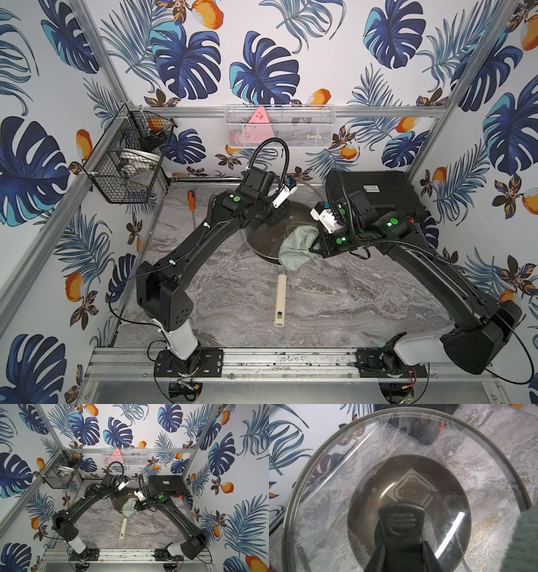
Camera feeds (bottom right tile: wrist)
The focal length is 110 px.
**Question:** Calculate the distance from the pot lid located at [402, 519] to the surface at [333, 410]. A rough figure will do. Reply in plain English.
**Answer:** 43 cm or so.

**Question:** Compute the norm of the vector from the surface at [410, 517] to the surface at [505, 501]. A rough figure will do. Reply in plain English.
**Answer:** About 38 cm, straight-line.

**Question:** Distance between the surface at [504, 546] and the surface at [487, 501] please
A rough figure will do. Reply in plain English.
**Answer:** Looks like 12 cm.

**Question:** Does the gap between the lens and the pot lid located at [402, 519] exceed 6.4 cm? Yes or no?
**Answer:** Yes

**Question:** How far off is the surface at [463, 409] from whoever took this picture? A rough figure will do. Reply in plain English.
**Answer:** 44 cm.

